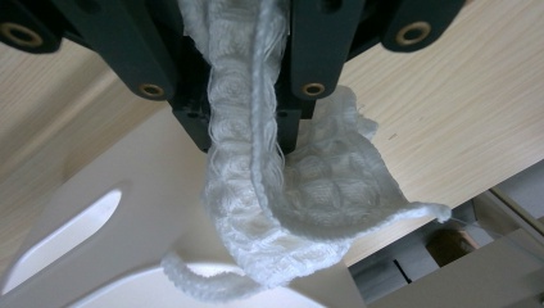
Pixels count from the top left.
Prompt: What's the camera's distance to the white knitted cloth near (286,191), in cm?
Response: The z-distance from the camera to the white knitted cloth near (286,191) is 8.9 centimetres.

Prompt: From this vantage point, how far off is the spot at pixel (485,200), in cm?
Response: The depth of the spot at pixel (485,200) is 141.5 centimetres.

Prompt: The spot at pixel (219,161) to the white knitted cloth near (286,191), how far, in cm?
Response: Measured point to point, the spot at pixel (219,161) and the white knitted cloth near (286,191) are 2.4 centimetres apart.

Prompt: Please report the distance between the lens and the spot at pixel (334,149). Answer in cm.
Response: The distance between the camera and the spot at pixel (334,149) comes out to 10.6 centimetres.

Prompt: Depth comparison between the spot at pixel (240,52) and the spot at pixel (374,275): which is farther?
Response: Of the spot at pixel (240,52) and the spot at pixel (374,275), the one with the larger depth is the spot at pixel (374,275).

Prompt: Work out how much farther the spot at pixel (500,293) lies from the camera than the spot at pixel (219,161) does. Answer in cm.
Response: The difference in camera distance, the spot at pixel (500,293) minus the spot at pixel (219,161), is 114.8 centimetres.

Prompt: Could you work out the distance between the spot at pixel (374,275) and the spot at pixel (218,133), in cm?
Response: Taking depth into account, the spot at pixel (374,275) and the spot at pixel (218,133) are 214.2 centimetres apart.

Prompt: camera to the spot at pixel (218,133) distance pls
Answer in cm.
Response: Measured from the camera, the spot at pixel (218,133) is 7.9 centimetres away.

